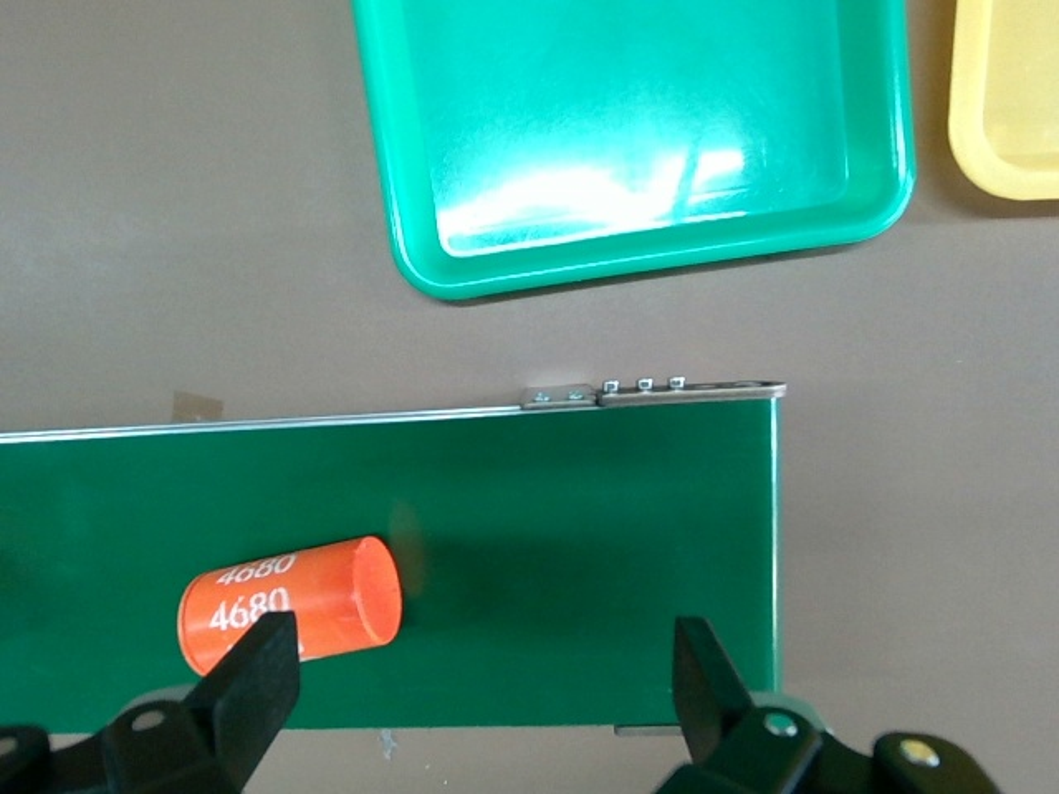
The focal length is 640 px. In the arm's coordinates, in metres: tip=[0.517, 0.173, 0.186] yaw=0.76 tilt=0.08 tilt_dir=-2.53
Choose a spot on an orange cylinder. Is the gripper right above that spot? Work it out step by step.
Orange cylinder: pixel (340, 588)
Going straight down, the gripper lands at: (527, 505)
Offset right in the picture ≈ -0.074 m
Offset up in the picture ≈ -0.027 m
Picture right, in the arm's axes = (cos(yaw), sin(yaw)) = (cos(0.76), sin(0.76)) = (0.725, 0.689)
Picture up, in the arm's axes = (-sin(yaw), cos(yaw)) = (-0.689, 0.725)
Move = offset right * picture right + offset up * picture up = -0.074 * (0.725, 0.689) + (-0.027) * (-0.689, 0.725) = (-0.035, -0.071) m
Target = tip + move = (0.517, 0.173) + (-0.035, -0.071) = (0.482, 0.102) m
Length of the move = sqrt((-0.035)^2 + (-0.071)^2) = 0.079 m
Lined up (within 0.02 m)? 0.079 >= 0.02, so no
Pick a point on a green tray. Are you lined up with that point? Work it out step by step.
Green tray: pixel (565, 139)
Going straight down, the gripper lands at: (527, 505)
Offset right in the picture ≈ 0.017 m
Offset up in the picture ≈ 0.174 m
Picture right, in the arm's axes = (cos(yaw), sin(yaw)) = (cos(0.76), sin(0.76)) = (0.725, 0.689)
Picture up, in the arm's axes = (-sin(yaw), cos(yaw)) = (-0.689, 0.725)
Move = offset right * picture right + offset up * picture up = 0.017 * (0.725, 0.689) + 0.174 * (-0.689, 0.725) = (-0.108, 0.138) m
Target = tip + move = (0.517, 0.173) + (-0.108, 0.138) = (0.409, 0.311) m
Length of the move = sqrt((-0.108)^2 + 0.138^2) = 0.175 m
Lined up (within 0.02 m)? 0.175 >= 0.02, so no
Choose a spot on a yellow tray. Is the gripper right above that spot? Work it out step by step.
Yellow tray: pixel (1005, 50)
Going straight down, the gripper lands at: (527, 505)
Offset right in the picture ≈ 0.227 m
Offset up in the picture ≈ 0.209 m
Picture right, in the arm's axes = (cos(yaw), sin(yaw)) = (cos(0.76), sin(0.76)) = (0.725, 0.689)
Picture up, in the arm's axes = (-sin(yaw), cos(yaw)) = (-0.689, 0.725)
Move = offset right * picture right + offset up * picture up = 0.227 * (0.725, 0.689) + 0.209 * (-0.689, 0.725) = (0.021, 0.308) m
Target = tip + move = (0.517, 0.173) + (0.021, 0.308) = (0.538, 0.481) m
Length of the move = sqrt(0.021^2 + 0.308^2) = 0.309 m
Lined up (within 0.02 m)? 0.309 >= 0.02, so no
